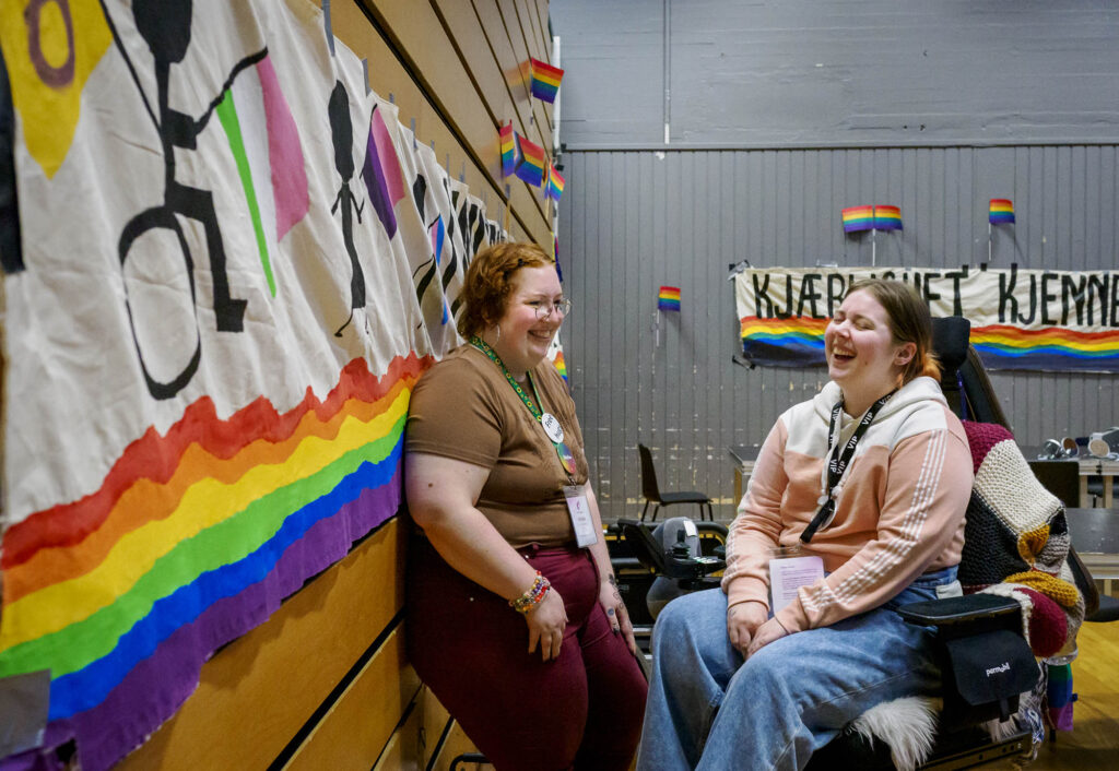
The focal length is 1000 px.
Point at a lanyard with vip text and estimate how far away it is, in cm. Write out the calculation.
Position in the image: (839, 462)
Edges: (805, 543), (895, 389)
Size in the image = √((895 - 805)² + (543 - 389)²) = 178 px
Actual size ≈ 34.7 cm
Depth = focal length · actual size / size in the image = 1000 · 34.7 / 178 = 194.9 cm
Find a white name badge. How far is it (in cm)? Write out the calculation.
Position in the image: (579, 514)
Edges: (570, 485), (589, 545)
Size in the image = √((589 - 570)² + (545 - 485)²) = 63 px
Actual size ≈ 11.8 cm
Depth = focal length · actual size / size in the image = 1000 · 11.8 / 63 = 187.3 cm
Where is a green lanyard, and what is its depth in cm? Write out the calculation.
Position in the image: (528, 403)
Edges: (475, 334), (576, 469)
Size in the image = √((576 - 475)² + (469 - 334)²) = 169 px
Actual size ≈ 31.7 cm
Depth = focal length · actual size / size in the image = 1000 · 31.7 / 169 = 187.6 cm
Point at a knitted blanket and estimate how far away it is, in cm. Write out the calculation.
Position in the image: (1020, 542)
Edges: (977, 423), (1058, 651)
Size in the image = √((1058 - 977)² + (651 - 423)²) = 242 px
Actual size ≈ 46.9 cm
Depth = focal length · actual size / size in the image = 1000 · 46.9 / 242 = 193.8 cm
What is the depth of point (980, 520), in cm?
196.3
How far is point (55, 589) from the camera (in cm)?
89.5
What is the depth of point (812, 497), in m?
2.014
